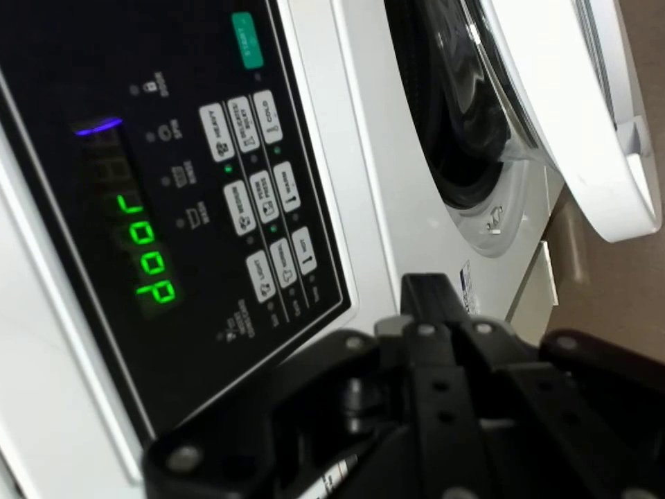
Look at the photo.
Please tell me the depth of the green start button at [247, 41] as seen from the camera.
229 millimeters.
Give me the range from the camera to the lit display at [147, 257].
199 millimeters.
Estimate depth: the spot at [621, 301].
1095 millimeters.
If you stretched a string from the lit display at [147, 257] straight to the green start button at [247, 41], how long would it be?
107 millimeters.
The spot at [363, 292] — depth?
302 millimeters.
